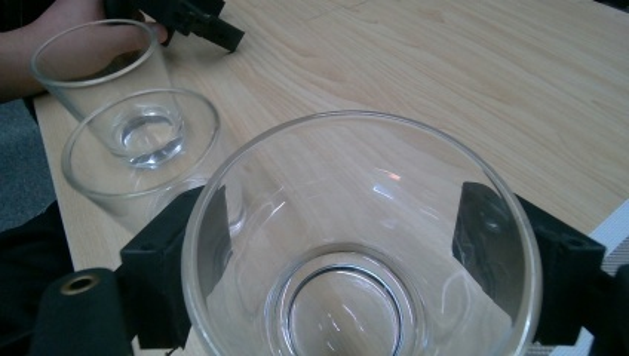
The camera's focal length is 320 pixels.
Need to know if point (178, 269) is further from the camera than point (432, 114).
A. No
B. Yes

A.

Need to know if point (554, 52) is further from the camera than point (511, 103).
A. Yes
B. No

A.

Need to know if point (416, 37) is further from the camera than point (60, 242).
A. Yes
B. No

A.

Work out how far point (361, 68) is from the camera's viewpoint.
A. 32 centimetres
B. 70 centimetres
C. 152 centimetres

A.

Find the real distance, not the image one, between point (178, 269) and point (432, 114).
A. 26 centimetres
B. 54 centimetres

A.

